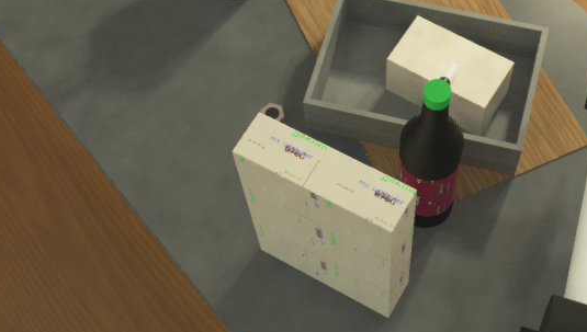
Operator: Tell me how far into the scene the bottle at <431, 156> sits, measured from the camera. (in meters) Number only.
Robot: 1.1
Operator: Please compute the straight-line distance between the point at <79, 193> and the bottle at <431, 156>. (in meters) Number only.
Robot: 1.2
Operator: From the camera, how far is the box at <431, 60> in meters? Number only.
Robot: 1.3
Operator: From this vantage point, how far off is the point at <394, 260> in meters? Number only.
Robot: 1.1
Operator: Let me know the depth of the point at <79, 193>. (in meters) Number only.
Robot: 2.1
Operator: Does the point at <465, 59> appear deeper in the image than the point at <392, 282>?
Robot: Yes.
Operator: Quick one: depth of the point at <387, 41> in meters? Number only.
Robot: 1.4
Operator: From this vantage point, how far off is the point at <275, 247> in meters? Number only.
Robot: 1.3
